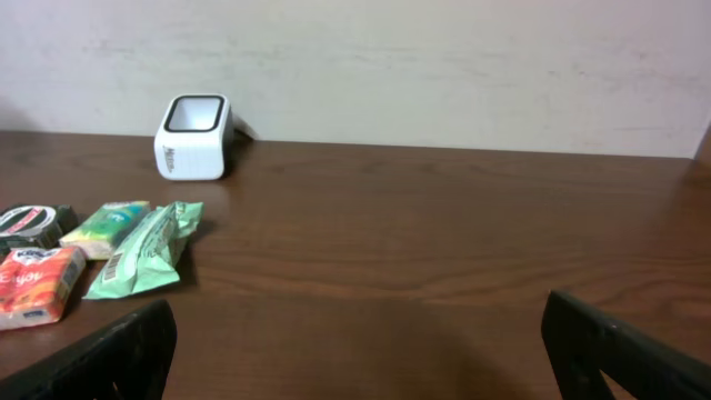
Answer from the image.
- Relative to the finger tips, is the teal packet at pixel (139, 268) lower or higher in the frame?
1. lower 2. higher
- 2.
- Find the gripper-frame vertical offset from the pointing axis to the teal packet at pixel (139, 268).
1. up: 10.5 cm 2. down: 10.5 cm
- 2.
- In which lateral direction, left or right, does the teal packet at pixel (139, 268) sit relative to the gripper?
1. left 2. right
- 1.
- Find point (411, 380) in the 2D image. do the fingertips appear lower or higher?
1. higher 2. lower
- 1.
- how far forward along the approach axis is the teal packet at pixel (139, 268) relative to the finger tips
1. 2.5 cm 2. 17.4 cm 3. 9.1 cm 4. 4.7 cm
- 2.
